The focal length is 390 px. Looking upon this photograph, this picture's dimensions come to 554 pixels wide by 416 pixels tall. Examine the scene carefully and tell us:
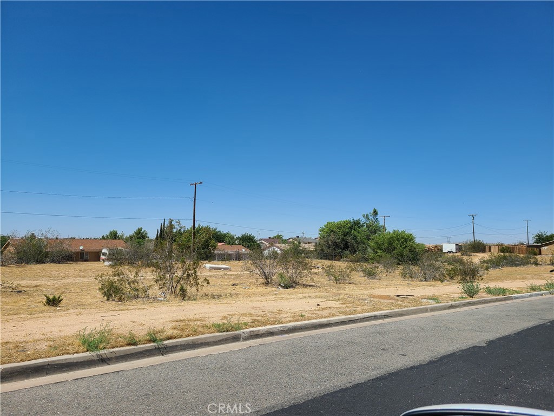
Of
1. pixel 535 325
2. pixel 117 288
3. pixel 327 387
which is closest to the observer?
pixel 327 387

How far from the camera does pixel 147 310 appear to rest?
10.0 meters

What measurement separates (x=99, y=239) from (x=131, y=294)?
222 feet

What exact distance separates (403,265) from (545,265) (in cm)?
2265

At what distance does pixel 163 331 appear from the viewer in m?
7.39

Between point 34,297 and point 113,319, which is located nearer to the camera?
point 113,319

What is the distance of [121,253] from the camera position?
125 ft

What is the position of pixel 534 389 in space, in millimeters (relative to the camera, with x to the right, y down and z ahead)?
(3449, 2428, 5266)

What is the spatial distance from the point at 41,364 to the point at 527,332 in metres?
9.68

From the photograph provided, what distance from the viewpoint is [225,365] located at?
598 centimetres

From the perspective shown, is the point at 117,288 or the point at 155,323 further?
the point at 117,288

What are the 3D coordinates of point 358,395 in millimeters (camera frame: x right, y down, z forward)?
(1027, 2341, 4930)

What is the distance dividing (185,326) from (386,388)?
4292 mm

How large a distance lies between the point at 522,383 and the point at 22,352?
7215mm

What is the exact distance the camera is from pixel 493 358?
22.0 feet

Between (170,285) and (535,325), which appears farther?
(170,285)

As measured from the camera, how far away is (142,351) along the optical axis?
20.7ft

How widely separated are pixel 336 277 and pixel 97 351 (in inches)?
729

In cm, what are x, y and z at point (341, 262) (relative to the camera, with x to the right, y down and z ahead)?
(863, 726, 5256)

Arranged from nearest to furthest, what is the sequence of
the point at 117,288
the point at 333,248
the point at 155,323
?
the point at 155,323 < the point at 117,288 < the point at 333,248

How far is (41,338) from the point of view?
22.1ft

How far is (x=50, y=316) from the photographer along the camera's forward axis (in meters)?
9.00

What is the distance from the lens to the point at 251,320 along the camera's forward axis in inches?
345
